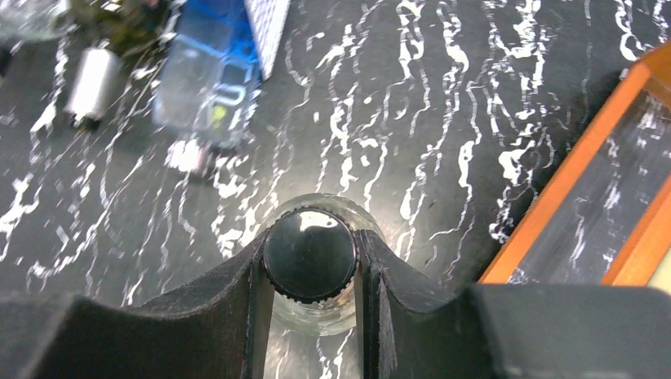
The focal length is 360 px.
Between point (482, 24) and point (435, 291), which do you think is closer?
point (435, 291)

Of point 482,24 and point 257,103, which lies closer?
point 257,103

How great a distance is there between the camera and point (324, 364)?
33.7 cm

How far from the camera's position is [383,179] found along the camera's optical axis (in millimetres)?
373

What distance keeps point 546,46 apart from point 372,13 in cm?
21.3

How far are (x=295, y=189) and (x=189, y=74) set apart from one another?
0.142 metres

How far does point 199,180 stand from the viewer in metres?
0.353

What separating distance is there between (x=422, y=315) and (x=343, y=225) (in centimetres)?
6.5

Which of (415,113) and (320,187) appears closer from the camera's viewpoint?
(320,187)

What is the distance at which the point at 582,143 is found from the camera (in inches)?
14.90

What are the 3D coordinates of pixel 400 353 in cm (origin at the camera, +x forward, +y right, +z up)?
(5.8, 1.1, -2.7)

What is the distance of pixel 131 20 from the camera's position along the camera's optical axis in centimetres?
31.5

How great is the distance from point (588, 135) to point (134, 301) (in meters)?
0.494

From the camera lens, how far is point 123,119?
35.5cm

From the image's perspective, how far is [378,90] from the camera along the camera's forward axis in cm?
38.9

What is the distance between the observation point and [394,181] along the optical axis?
0.374 meters

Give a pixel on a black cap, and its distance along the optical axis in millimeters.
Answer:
(309, 253), 106 millimeters

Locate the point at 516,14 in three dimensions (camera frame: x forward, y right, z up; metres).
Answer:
(0.425, 0.218, 0.211)
